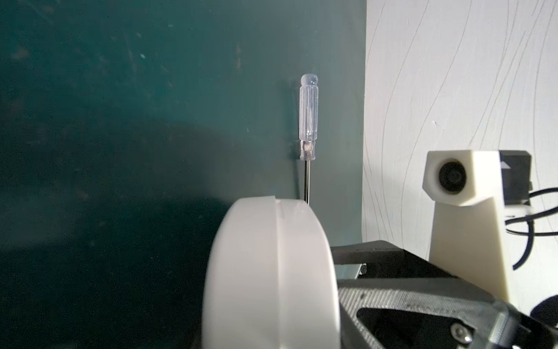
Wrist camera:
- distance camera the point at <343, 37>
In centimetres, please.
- Roughly 36.3 cm.
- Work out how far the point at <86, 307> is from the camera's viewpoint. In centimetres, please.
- It's roughly 7.2 cm from the lens.
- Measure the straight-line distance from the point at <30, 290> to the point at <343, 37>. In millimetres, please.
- Roughly 414 mm in a straight line.
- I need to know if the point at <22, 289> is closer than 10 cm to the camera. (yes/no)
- yes
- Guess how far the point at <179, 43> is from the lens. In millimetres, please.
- I'd estimate 101 mm.
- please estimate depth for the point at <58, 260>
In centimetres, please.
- It's about 6.6 cm away.
